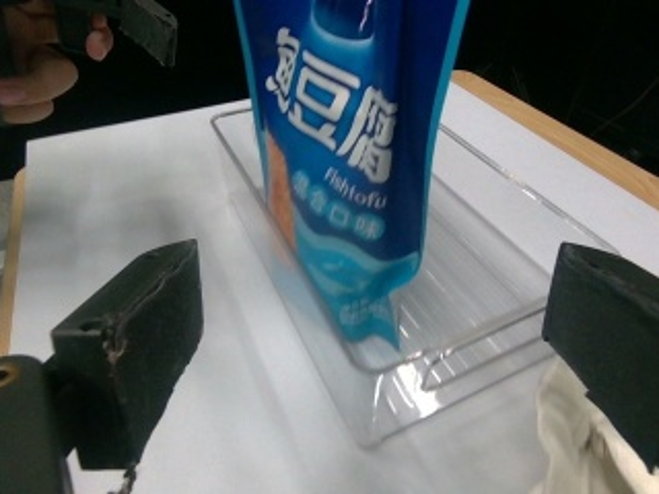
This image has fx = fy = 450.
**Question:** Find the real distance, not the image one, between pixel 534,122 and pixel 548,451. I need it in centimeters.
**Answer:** About 50 centimeters.

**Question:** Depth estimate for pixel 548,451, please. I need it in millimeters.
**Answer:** About 125 millimeters.

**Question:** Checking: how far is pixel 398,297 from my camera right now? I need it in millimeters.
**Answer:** About 318 millimeters.

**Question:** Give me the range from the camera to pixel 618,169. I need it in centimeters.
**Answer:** About 46 centimeters.

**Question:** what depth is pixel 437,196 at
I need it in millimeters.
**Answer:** About 400 millimeters.

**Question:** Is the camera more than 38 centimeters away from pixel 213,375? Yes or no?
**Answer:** No.

